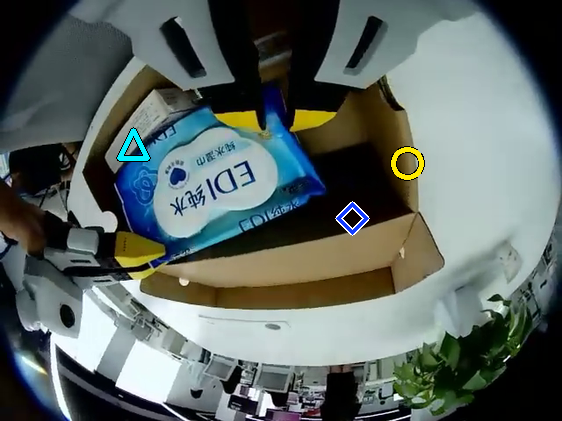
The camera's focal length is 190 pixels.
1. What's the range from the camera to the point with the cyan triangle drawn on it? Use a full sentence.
Along the camera's viewing axis, the point with the cyan triangle drawn on it is 129 mm out.
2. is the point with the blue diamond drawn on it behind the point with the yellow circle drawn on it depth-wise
Yes
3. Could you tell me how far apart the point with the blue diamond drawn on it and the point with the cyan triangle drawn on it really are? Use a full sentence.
The segment joining the point with the blue diamond drawn on it and the point with the cyan triangle drawn on it has a length of 195 mm.
